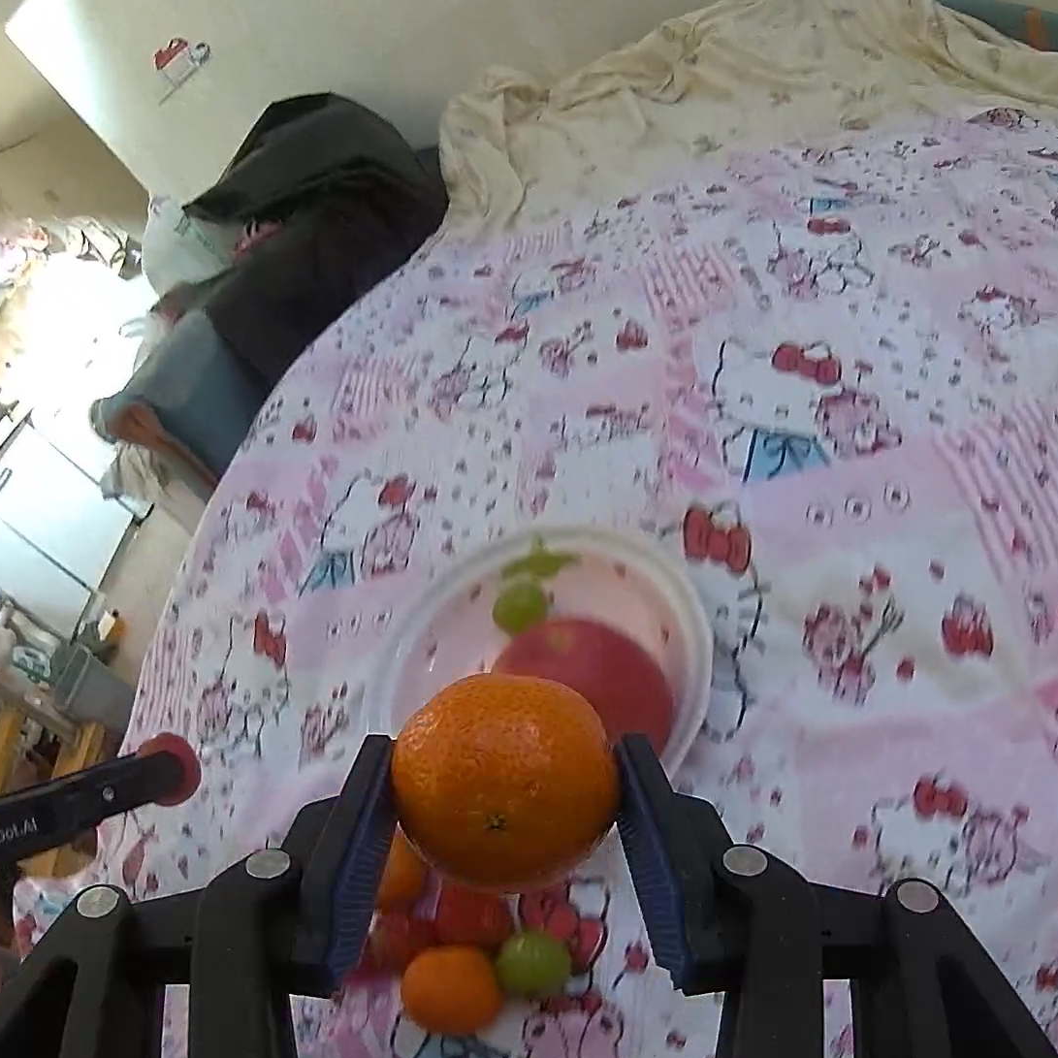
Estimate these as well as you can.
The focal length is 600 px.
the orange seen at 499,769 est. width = 4.0 cm
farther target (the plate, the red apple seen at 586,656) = The plate
